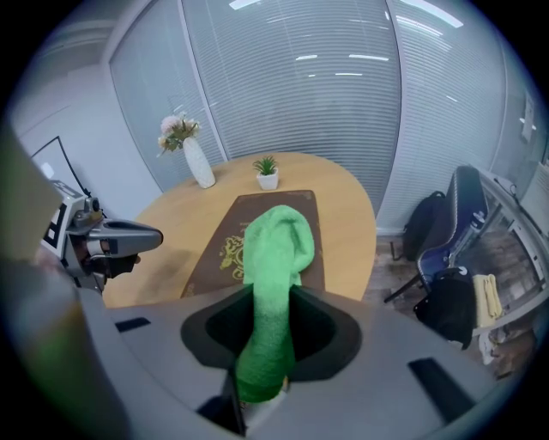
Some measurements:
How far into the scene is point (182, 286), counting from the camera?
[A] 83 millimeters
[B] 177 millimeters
[B]
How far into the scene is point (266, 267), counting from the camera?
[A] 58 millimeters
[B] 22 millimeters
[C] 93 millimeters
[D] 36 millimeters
[C]
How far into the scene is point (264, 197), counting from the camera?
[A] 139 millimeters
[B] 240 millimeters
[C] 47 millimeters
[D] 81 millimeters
[B]
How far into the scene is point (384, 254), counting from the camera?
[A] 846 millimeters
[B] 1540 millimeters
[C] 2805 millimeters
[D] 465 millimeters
[A]
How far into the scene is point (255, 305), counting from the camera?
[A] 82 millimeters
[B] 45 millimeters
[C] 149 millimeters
[A]
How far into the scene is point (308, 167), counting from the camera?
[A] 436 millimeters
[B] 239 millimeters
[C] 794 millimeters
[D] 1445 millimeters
[A]
